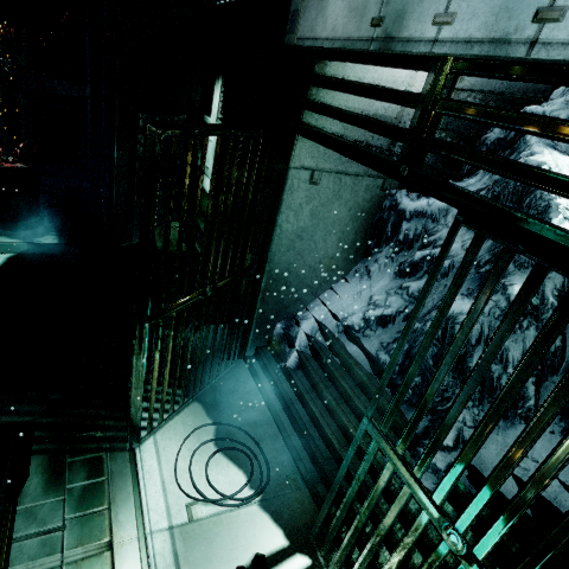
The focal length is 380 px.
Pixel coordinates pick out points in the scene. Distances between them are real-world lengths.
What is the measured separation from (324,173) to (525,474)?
3.20 meters

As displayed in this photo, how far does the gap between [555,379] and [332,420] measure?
6.60 ft

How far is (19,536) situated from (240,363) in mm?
2782

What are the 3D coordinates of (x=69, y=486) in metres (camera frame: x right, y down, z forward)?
(-1.85, 1.73, 3.20)

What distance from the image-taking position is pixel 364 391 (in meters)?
4.12

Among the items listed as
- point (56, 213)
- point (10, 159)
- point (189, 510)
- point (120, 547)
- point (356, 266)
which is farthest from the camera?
point (56, 213)

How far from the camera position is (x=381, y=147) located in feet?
14.1

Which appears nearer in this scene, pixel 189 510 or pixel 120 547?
pixel 120 547

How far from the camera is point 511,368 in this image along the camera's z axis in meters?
3.09

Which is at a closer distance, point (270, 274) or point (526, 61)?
point (526, 61)

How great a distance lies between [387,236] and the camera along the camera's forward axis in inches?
186

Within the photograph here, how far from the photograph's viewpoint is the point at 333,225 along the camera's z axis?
4595 millimetres

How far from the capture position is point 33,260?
5.95 metres

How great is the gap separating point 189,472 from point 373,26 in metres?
3.84

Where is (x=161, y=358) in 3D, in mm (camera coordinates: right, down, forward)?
(-1573, 930, 4766)

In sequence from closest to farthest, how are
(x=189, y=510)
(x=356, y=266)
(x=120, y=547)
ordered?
(x=120, y=547) < (x=189, y=510) < (x=356, y=266)

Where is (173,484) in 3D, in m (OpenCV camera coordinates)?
(-1.02, 1.81, 3.45)

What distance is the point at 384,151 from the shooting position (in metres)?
4.34

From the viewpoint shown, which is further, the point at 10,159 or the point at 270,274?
the point at 10,159

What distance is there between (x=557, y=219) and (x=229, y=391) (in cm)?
364

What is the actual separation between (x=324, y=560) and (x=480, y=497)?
1.82 metres

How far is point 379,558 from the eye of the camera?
10.4 feet

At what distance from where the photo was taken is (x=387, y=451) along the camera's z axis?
2.47 meters
